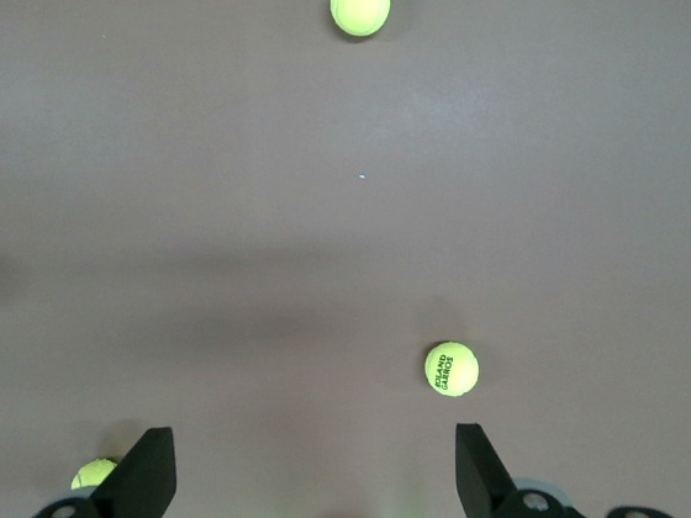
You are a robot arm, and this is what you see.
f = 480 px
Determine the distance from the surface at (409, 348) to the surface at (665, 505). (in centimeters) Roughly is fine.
around 45 cm
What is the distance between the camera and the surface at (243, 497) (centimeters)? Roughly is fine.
around 71 cm
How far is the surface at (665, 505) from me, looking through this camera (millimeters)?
around 694 mm
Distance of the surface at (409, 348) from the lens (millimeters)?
around 657 mm
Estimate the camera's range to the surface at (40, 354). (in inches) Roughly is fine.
around 26 in
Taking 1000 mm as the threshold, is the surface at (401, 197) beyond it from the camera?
no
